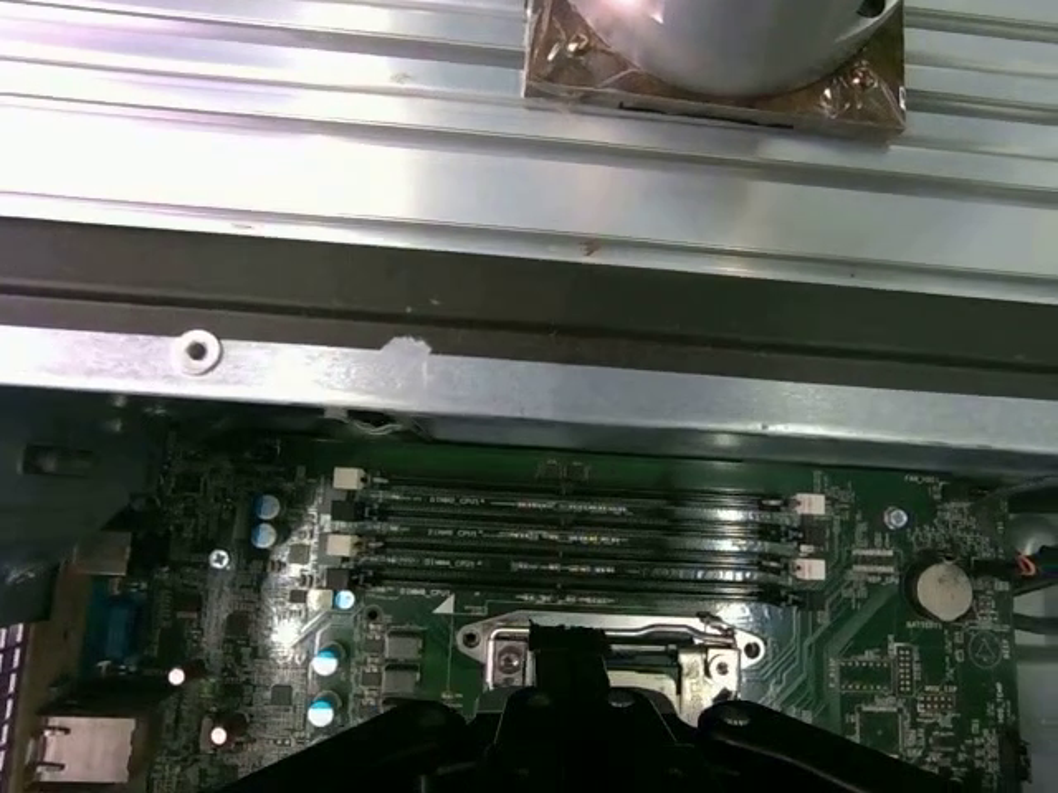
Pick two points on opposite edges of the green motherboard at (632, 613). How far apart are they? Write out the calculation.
True span ≈ 29.7 cm
Edges: (143, 615), (1010, 612)
Span in the image = √((1010 − 143)² + (615 − 612)²) = 867 px
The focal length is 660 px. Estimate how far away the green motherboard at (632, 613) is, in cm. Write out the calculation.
Depth = focal length × true span ÷ span in the image = 660 × 29.7 ÷ 867 = 22.6 cm
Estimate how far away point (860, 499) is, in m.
0.233
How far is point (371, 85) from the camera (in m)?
0.262
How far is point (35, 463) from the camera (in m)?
0.130
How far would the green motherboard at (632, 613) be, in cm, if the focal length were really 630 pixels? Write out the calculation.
Depth = focal length × true span ÷ span in the image = 630 × 29.7 ÷ 867 = 21.6 cm
